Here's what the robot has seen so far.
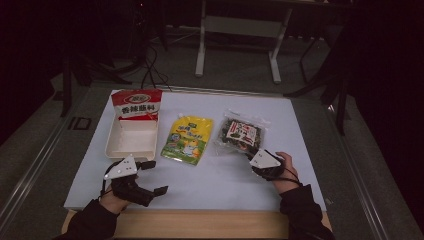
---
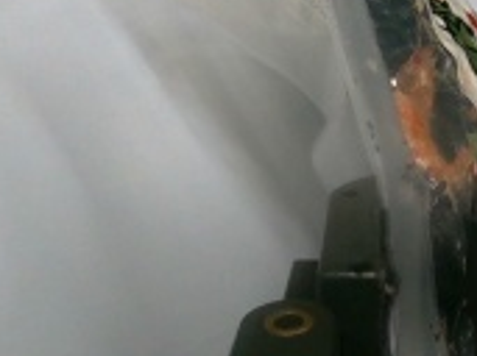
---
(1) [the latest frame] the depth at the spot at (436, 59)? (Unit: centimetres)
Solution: ~12.7 cm.
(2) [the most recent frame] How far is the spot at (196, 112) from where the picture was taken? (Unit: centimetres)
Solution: ~18.6 cm.
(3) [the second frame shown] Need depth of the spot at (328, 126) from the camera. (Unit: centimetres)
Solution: ~20.6 cm.
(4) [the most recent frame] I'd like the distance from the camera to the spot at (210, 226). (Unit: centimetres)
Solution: ~16.7 cm.
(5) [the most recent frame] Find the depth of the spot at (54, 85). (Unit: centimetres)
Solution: ~17.2 cm.
